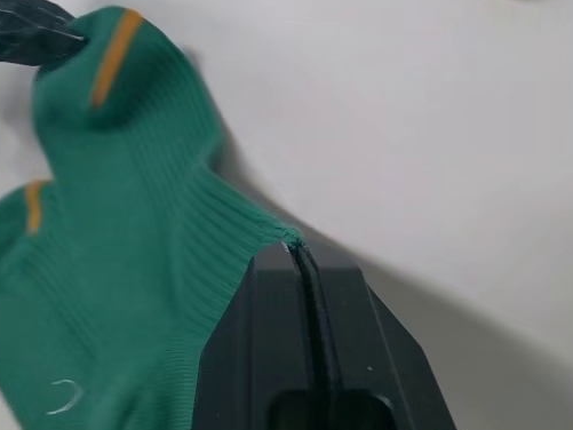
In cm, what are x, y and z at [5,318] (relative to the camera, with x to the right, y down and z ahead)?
(-11.8, 4.3, 17.8)

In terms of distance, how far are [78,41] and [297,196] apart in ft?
0.38

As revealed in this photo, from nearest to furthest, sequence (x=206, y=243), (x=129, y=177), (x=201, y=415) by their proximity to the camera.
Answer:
(x=201, y=415) < (x=206, y=243) < (x=129, y=177)

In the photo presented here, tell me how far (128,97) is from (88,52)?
0.03 meters

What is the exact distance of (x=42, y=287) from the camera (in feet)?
0.58

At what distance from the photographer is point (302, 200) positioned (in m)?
0.15

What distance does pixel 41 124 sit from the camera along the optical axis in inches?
7.53

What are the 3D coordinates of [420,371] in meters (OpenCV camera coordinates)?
(0.019, 0.022, 0.064)

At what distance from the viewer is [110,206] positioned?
0.17 m

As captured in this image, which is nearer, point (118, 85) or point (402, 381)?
point (402, 381)

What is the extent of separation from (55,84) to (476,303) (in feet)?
0.58

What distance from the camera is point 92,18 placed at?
0.599ft

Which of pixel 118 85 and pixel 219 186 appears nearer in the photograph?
pixel 219 186

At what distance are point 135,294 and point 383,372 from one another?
0.11 meters

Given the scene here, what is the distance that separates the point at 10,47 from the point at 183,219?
116 mm

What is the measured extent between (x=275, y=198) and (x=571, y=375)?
0.303ft

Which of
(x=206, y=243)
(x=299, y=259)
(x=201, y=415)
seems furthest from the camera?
(x=206, y=243)

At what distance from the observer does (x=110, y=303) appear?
0.15 m

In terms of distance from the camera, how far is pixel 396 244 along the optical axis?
0.13 m

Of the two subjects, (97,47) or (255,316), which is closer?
(255,316)

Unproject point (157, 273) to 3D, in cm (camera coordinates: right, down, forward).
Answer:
(-4.4, 2.0, 14.8)

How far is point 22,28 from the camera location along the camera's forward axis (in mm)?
174

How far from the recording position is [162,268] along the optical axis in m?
0.15
